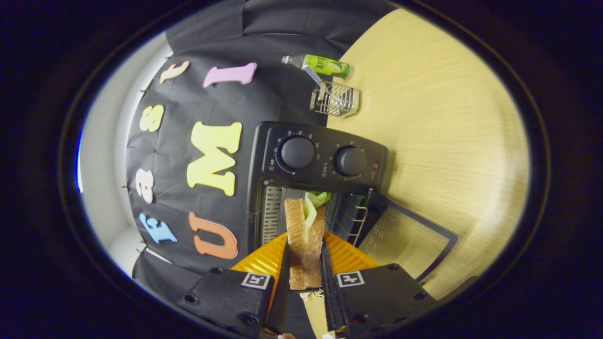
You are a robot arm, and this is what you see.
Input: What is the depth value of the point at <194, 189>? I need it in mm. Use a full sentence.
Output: In camera coordinates, the point at <194, 189> has a depth of 586 millimetres.
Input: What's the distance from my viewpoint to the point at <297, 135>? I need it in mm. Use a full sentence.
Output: The range from the camera to the point at <297, 135> is 137 millimetres.
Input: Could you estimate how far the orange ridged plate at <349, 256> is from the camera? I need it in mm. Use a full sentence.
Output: From where the picture was taken, the orange ridged plate at <349, 256> is about 84 millimetres away.
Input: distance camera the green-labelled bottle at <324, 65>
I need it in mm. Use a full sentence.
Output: The camera depth at the green-labelled bottle at <324, 65> is 296 millimetres.
